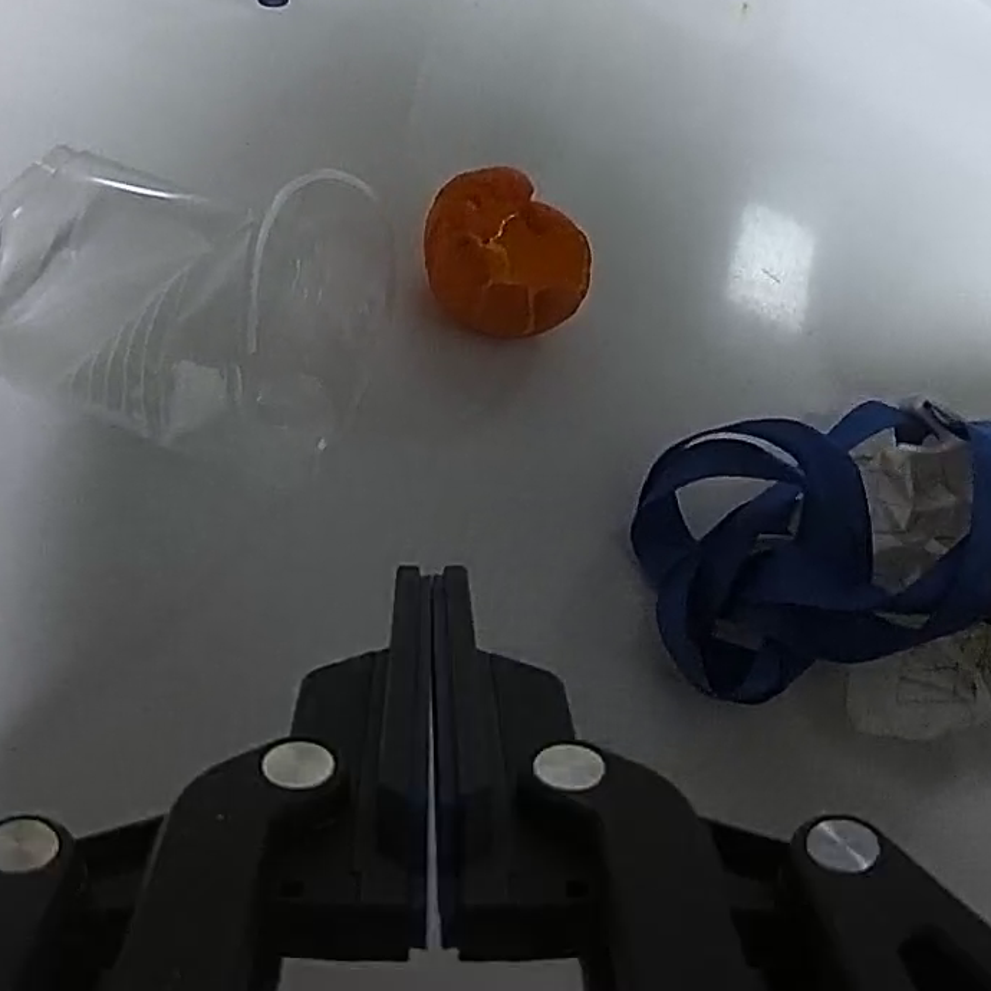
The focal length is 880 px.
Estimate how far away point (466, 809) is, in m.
0.074
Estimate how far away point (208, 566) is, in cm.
18.0
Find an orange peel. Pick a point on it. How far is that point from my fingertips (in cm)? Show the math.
Where the fingertips would meet: pixel (427, 599), depth ≈ 13.1 cm
Orange peel: pixel (504, 253), depth ≈ 21.6 cm
Ahead = object depth − fingertip depth = 21.6 − 13.1 = 8.5 cm
Right of the fingertips ≈ 1.9 cm
Down from the fingertips ≈ -6.4 cm
Distance = √(ahead² + right² + down²) = √(8.5² + 1.9² + (-6.4)²) = 10.8 cm
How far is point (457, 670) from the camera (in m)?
0.095
